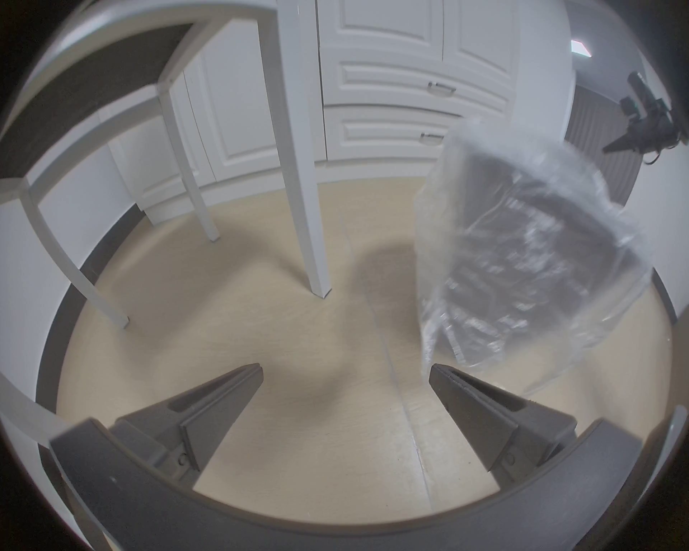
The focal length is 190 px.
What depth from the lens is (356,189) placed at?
598 millimetres

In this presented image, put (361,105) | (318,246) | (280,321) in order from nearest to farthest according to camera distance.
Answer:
(318,246) → (280,321) → (361,105)

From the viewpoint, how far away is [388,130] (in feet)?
1.719

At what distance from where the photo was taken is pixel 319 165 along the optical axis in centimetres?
59.7

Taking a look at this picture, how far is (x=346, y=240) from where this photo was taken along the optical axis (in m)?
0.416

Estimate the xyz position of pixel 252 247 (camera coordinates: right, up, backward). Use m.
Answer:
(-0.218, 0.070, -0.416)

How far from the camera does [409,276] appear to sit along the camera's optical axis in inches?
13.38

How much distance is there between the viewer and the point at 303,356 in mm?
251

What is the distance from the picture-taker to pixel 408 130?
528 millimetres

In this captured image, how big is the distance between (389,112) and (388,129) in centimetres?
5.9

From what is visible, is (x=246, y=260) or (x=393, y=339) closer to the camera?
(x=393, y=339)

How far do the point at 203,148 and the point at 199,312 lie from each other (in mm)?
536

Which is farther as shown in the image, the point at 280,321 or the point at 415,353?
the point at 280,321

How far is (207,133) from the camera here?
0.408 meters

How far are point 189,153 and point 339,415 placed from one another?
0.807m

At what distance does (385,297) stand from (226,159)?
65.3cm

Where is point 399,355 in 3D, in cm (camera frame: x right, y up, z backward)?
(7.8, -11.2, -24.6)

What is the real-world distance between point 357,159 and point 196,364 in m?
0.733

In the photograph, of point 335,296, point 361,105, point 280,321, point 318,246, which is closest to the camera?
point 318,246

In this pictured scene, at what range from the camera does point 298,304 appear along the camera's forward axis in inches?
12.16

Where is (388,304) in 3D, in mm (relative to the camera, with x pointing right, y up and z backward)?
(74, -46, -303)

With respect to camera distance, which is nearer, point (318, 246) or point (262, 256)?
point (318, 246)

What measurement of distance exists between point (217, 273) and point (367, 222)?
1.234 feet
